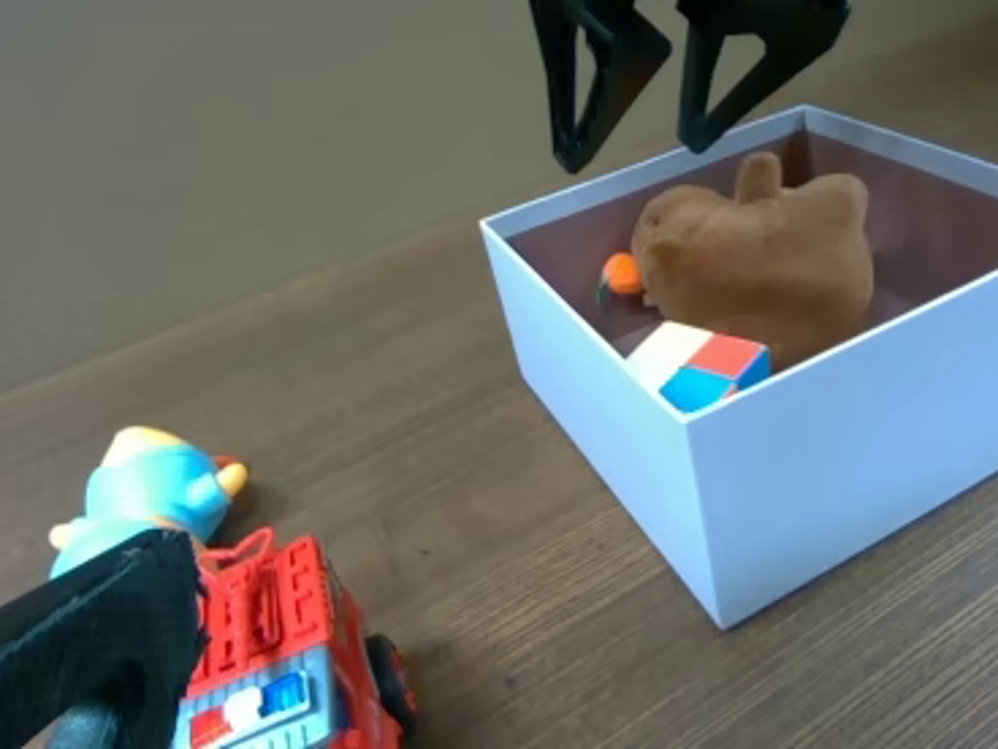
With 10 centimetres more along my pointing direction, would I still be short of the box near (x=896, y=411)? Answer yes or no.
yes
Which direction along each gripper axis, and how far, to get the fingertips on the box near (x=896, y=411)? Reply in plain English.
Shift 9.1 centimetres to the right, 10.0 centimetres down and 16.9 centimetres forward.
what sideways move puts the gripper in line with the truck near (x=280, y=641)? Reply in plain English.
My estimate is 9.4 centimetres to the left.
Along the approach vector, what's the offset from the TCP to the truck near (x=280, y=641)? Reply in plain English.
It's 10.0 centimetres.
